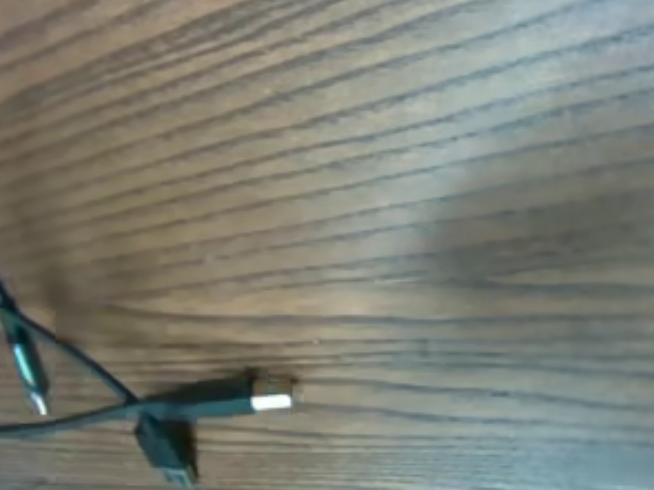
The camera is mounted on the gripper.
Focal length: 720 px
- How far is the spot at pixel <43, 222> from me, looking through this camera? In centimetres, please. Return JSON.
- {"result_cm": 27.4}
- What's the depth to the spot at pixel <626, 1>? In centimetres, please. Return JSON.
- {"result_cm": 19.2}
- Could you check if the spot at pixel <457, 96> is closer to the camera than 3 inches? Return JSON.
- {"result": false}
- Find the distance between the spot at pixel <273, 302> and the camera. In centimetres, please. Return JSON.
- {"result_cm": 24.4}
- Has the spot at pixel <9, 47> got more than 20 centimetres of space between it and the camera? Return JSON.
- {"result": true}
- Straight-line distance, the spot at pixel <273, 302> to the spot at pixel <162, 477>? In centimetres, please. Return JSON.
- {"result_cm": 8.6}
